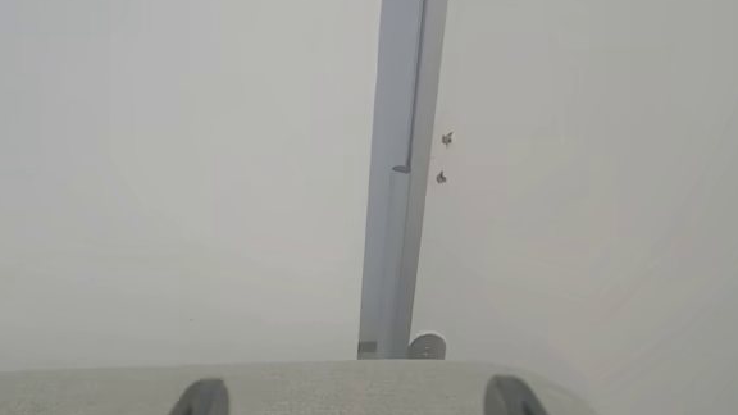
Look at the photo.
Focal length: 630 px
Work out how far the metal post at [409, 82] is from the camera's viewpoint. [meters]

About 0.584 meters.

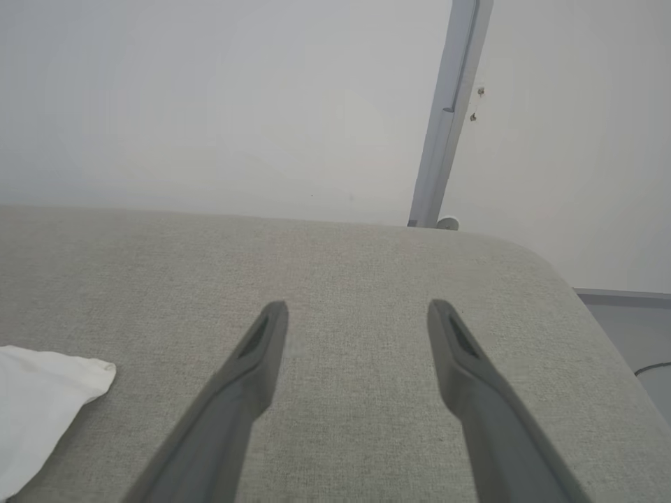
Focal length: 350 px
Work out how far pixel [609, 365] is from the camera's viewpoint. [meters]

About 0.276 meters.

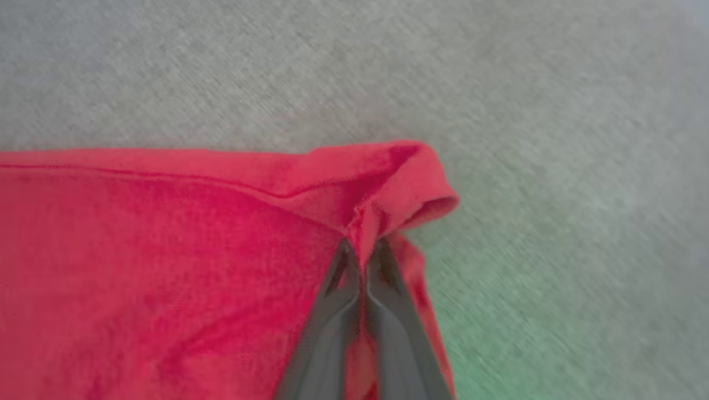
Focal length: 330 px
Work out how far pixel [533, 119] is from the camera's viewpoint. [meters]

About 0.139 meters.

